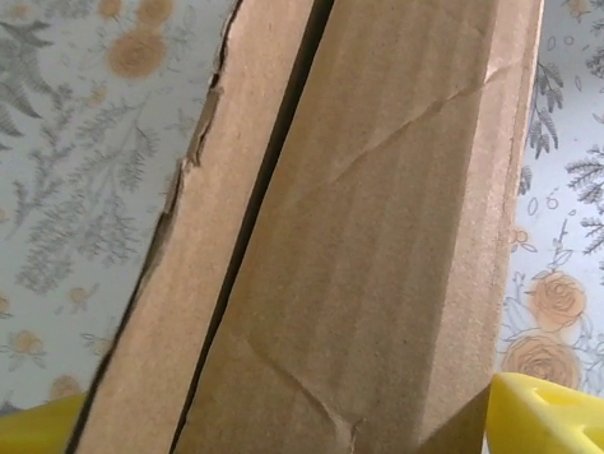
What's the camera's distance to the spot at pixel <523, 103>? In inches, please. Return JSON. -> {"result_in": 4}
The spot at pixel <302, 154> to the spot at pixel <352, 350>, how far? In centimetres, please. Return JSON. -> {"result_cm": 4}
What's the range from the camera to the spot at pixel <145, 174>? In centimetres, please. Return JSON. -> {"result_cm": 33}
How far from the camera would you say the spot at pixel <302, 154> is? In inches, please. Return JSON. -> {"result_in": 4}
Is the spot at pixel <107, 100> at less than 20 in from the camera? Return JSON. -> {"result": true}
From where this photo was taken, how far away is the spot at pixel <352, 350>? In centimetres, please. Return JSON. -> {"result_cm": 9}
